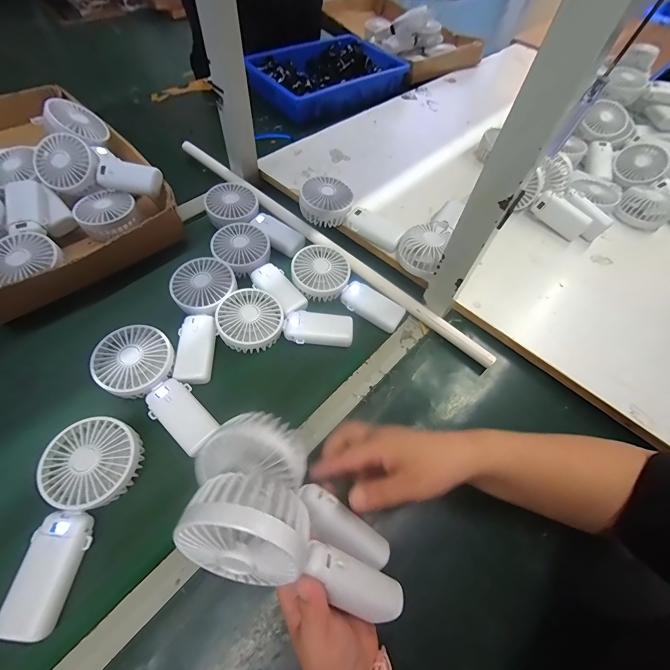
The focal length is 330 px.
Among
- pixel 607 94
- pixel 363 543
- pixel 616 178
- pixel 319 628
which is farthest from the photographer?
pixel 607 94

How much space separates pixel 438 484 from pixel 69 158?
67.5 cm

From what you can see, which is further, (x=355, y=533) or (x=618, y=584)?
(x=618, y=584)

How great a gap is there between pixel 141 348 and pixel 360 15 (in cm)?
130.1

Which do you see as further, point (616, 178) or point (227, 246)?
point (616, 178)

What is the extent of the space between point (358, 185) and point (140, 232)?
38.9cm

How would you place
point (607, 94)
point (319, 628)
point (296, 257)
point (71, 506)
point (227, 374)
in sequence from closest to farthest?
point (319, 628), point (71, 506), point (227, 374), point (296, 257), point (607, 94)

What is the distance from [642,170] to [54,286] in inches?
40.27

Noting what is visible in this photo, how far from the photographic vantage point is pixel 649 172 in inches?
25.13

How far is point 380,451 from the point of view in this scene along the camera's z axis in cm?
29.6

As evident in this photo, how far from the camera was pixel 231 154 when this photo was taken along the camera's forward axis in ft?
1.944

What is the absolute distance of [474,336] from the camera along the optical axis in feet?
1.623

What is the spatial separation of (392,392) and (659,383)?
1.173 ft

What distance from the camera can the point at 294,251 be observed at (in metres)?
0.549

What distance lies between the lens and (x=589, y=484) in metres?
0.292

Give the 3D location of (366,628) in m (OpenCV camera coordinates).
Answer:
(0.026, 0.240, 0.273)

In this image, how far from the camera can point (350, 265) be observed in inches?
20.39

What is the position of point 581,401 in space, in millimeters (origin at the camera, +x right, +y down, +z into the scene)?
(325, 88, 440)

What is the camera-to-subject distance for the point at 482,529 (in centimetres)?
37.2

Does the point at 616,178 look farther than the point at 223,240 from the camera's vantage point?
Yes

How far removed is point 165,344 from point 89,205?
282 millimetres

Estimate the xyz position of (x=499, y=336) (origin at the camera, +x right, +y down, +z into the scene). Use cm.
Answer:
(23.4, 0.2, 47.5)

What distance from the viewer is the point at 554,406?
44.3 centimetres
